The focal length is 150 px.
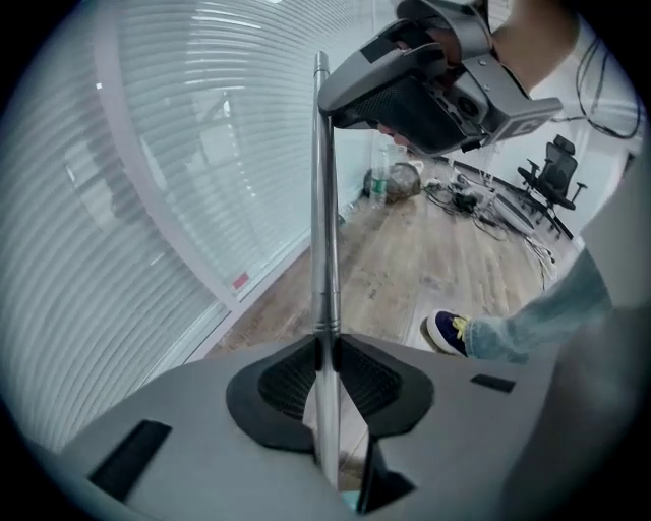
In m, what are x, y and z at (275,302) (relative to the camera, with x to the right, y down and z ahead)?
(-0.154, 0.126, 0.436)

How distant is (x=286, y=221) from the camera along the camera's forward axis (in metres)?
0.480

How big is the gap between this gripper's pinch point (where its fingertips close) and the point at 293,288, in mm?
379

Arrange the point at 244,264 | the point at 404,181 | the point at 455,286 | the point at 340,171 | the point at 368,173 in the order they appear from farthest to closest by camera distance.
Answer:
the point at 368,173, the point at 404,181, the point at 340,171, the point at 455,286, the point at 244,264

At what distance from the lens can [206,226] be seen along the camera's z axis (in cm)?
26.6

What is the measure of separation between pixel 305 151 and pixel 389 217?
0.516 meters

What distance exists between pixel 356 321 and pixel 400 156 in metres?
2.381

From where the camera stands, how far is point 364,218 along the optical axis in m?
0.736

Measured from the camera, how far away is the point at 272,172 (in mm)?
360

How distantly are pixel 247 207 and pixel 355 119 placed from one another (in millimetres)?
307

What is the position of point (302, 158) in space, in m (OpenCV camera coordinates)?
(-0.077, -0.324, 0.433)

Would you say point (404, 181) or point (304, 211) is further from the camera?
point (404, 181)

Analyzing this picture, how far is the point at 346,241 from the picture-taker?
61.6cm

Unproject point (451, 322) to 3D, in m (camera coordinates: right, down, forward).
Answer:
(0.316, 0.158, 0.314)

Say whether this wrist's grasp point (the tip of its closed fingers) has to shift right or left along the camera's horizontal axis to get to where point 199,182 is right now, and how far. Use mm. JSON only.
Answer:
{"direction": "left", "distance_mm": 245}

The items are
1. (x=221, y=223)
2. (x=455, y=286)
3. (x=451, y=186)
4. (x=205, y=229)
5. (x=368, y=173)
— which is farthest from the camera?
(x=451, y=186)

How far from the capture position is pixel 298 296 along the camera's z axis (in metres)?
0.450

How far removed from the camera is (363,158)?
80.8 cm

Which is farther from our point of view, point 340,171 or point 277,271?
point 340,171

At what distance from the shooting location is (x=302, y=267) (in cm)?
53.1

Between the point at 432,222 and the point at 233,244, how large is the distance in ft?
2.917

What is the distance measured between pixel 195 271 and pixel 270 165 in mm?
305

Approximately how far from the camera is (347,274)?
0.502m

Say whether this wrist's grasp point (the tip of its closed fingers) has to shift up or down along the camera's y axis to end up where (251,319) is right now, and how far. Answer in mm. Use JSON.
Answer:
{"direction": "down", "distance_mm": 115}

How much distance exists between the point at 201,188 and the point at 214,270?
177mm

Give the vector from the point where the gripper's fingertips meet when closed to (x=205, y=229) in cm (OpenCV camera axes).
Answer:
(-25.7, -11.7, 15.6)

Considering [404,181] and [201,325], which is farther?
[404,181]
